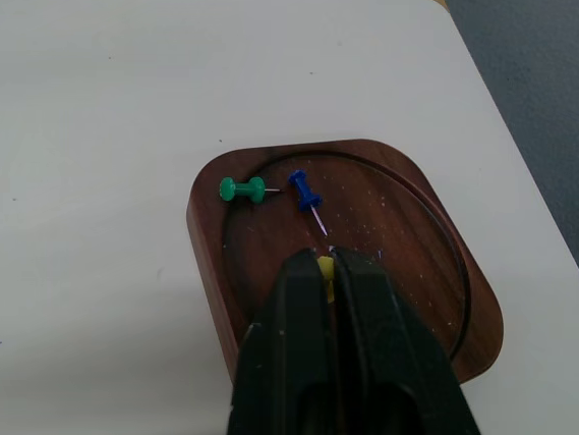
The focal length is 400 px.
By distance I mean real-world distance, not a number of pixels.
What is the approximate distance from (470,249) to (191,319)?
12.6cm

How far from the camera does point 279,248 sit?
13.3 cm

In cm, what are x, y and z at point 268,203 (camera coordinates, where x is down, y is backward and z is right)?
(-0.5, -14.2, -0.8)

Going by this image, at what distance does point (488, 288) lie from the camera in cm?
15.6

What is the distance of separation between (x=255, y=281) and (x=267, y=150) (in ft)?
0.175

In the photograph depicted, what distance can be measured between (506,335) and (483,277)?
0.024 metres

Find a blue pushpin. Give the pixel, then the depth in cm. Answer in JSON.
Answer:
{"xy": [303, 191], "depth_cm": 14.6}

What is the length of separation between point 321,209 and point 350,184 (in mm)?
20

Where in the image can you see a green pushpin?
(239, 191)

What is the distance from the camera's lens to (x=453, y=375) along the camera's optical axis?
60 mm

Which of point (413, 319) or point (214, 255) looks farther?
point (214, 255)

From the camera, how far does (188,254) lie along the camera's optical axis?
135mm

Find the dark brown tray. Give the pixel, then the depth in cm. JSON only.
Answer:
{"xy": [410, 183], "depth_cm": 17.0}

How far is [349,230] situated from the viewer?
14.8 centimetres

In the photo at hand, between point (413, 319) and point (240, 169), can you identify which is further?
point (240, 169)

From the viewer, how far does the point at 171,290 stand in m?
0.125

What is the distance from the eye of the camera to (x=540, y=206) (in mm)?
211

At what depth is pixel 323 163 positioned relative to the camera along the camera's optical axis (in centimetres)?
16.1

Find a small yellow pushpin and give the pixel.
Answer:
[325,276]

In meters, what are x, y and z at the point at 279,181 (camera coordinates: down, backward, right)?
(-0.013, -0.148, -0.004)

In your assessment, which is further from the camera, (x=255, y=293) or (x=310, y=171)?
(x=310, y=171)
